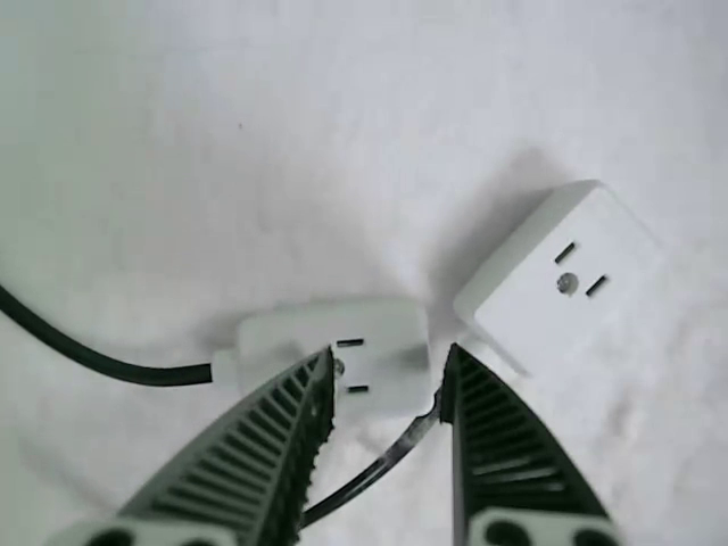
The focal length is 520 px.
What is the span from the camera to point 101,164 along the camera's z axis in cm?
13.4

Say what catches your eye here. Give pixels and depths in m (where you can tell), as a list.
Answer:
- black cord [91, 361]
- cube socket [563, 273]: 0.126 m
- corded socket block [290, 332]: 0.125 m

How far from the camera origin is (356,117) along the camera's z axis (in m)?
0.136

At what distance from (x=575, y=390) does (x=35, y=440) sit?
0.151 m

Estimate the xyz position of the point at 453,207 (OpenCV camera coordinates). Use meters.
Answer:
(0.027, -0.016, 0.140)

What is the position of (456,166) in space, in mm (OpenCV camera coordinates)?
(28, -27, 139)

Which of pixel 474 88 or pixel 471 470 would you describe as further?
pixel 474 88

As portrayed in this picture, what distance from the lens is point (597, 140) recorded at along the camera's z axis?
0.140 metres

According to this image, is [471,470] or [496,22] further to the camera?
[496,22]

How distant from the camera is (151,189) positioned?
135 millimetres

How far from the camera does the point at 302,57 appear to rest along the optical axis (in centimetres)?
13.3

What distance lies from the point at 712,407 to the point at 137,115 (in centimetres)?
18.1

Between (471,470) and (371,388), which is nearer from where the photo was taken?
(471,470)

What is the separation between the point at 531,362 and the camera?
12.8cm

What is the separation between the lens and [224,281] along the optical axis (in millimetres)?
139

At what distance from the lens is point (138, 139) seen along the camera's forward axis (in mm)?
133

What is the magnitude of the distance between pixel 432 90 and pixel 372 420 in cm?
8.6

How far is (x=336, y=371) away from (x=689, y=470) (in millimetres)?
115
